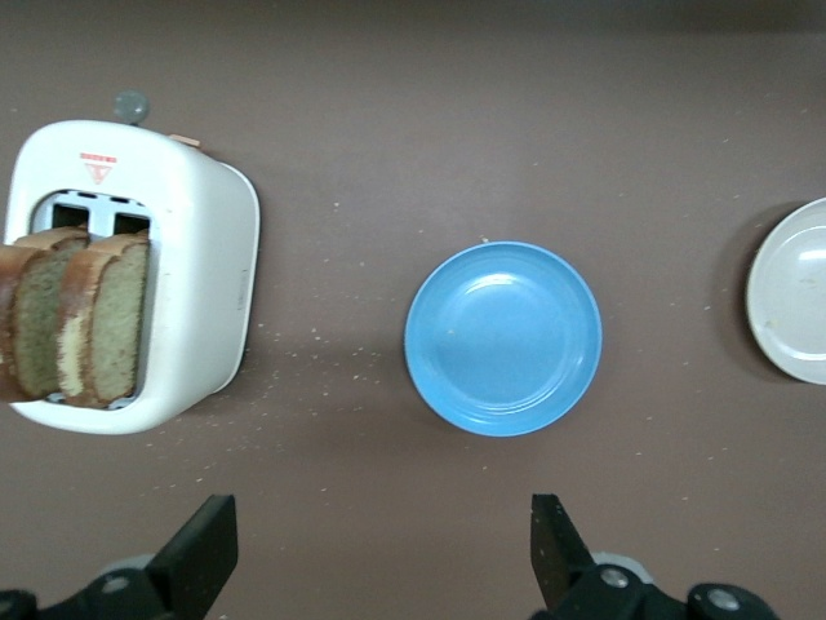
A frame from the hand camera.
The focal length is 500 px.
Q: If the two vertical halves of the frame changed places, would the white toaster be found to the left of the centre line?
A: No
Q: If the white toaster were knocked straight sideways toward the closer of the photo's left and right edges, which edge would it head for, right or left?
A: Left
